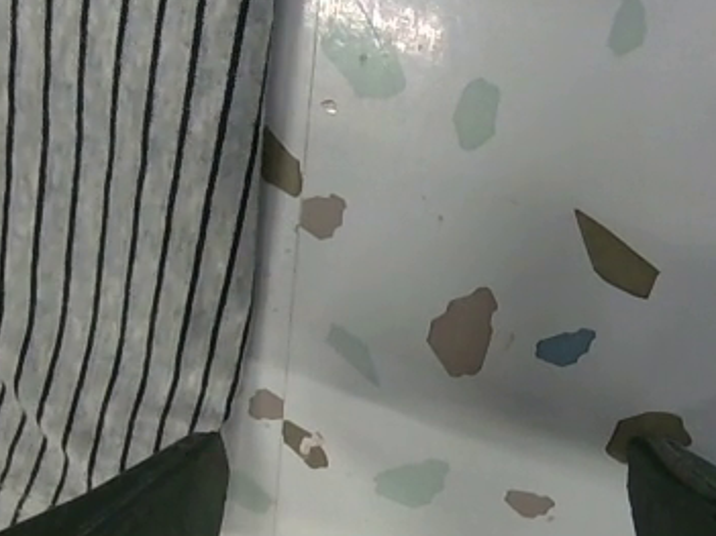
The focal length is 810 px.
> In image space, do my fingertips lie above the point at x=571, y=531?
Yes.
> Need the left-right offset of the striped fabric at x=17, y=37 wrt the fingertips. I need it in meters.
0.071 m to the left.
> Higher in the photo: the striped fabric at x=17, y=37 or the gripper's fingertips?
The striped fabric at x=17, y=37.
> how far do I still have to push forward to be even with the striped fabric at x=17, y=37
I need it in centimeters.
Roughly 5.0 cm.
